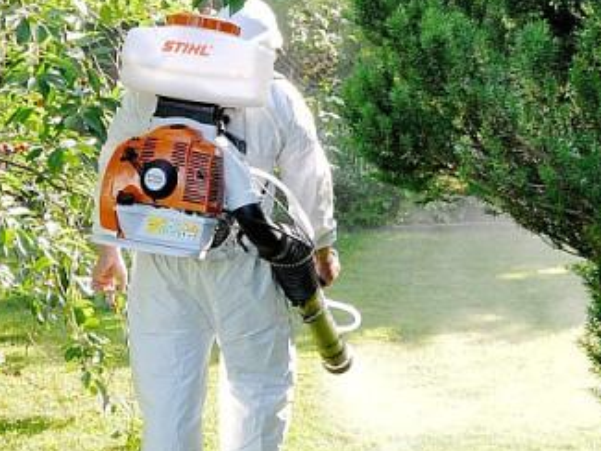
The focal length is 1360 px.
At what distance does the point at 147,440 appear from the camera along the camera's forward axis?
406cm

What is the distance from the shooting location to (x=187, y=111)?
3727 millimetres

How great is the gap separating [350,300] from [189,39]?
5.96 meters

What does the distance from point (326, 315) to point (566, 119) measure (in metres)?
1.08

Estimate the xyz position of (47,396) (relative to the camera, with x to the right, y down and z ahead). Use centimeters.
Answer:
(-122, 82, 661)

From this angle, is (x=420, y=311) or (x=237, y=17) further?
(x=420, y=311)

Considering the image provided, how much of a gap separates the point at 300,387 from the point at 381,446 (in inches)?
45.8

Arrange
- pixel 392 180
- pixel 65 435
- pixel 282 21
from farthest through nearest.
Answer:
pixel 282 21, pixel 65 435, pixel 392 180

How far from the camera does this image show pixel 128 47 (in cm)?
369

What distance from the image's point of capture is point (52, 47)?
3891 mm

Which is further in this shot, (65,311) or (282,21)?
(282,21)

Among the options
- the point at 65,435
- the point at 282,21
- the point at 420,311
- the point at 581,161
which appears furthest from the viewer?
the point at 282,21

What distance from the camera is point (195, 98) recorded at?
367cm

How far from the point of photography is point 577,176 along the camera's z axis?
3.16m

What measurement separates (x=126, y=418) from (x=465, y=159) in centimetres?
290

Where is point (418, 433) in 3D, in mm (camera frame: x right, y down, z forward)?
(498, 876, 5711)

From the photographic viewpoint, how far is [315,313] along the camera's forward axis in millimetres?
3991

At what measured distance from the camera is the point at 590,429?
566 cm

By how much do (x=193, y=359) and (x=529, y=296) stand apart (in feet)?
19.3

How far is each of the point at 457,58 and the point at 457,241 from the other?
9.44m

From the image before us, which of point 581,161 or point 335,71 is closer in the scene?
point 581,161

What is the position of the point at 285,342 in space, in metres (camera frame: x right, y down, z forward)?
(-0.04, 0.36, 4.16)

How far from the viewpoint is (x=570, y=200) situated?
323cm
